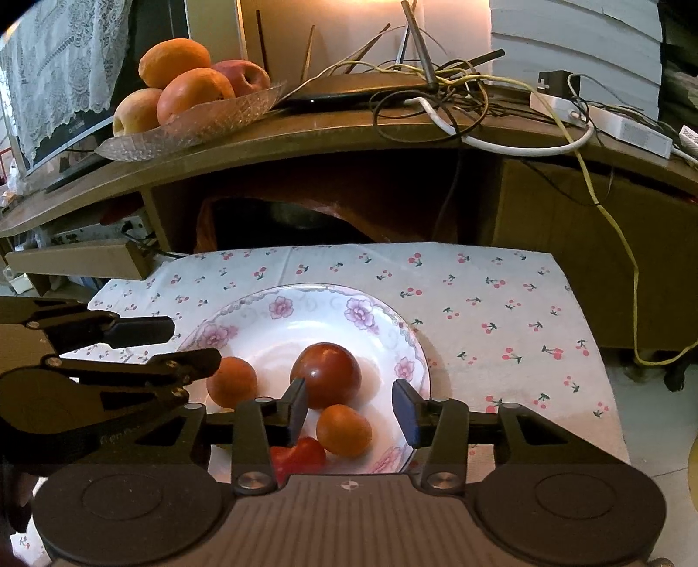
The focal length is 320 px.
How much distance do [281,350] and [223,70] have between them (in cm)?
31.6

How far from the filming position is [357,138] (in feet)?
0.841

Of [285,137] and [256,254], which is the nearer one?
[285,137]

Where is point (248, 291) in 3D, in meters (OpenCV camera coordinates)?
(-0.102, -0.016, 0.310)

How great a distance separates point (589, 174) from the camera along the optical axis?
229 mm

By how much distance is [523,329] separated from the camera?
0.758ft

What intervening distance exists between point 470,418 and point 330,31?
69.0 centimetres

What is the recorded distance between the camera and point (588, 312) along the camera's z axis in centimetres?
32.7

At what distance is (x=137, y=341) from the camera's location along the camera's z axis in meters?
0.172

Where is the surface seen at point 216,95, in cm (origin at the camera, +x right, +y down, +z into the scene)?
(-13.1, -20.4, 24.3)

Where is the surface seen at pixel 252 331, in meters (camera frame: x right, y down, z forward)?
(-0.079, 0.019, 0.249)

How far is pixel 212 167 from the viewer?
292mm

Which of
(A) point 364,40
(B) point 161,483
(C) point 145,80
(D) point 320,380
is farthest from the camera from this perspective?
(A) point 364,40

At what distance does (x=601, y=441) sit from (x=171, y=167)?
440mm

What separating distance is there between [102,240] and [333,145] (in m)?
0.348

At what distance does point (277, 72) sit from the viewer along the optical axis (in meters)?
0.451

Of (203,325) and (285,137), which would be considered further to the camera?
(285,137)

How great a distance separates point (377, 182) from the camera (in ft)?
1.245

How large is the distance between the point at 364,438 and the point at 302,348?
95mm

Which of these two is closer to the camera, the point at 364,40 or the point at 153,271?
the point at 153,271

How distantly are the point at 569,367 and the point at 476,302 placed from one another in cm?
9.6

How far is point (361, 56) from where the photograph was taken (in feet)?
1.449

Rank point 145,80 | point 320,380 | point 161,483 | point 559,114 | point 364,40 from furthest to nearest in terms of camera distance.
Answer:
point 364,40, point 559,114, point 145,80, point 320,380, point 161,483
